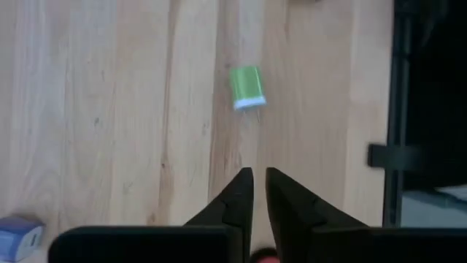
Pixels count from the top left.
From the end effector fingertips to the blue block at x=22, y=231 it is 9 inches.
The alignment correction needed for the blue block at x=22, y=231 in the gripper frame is 8 inches to the left and 4 inches down.
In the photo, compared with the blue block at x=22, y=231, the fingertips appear higher.
